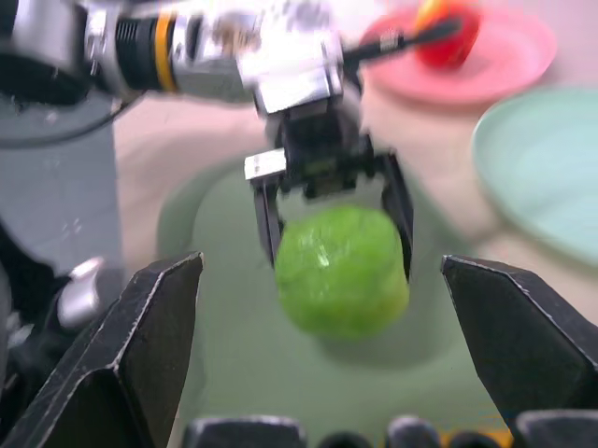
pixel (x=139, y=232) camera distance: 11.8 inches
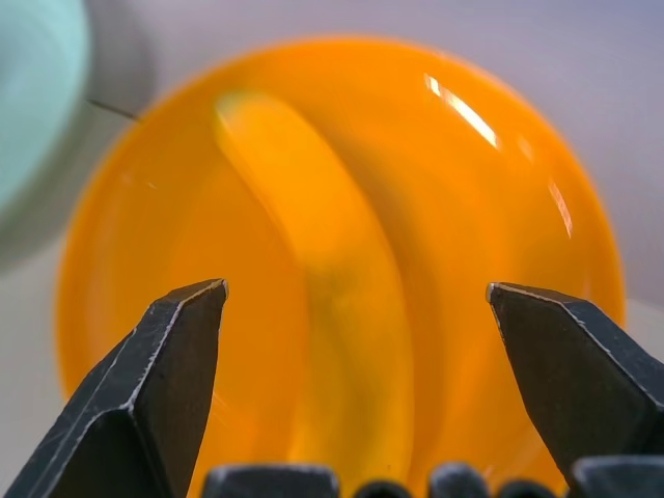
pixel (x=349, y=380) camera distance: 5.0 inches
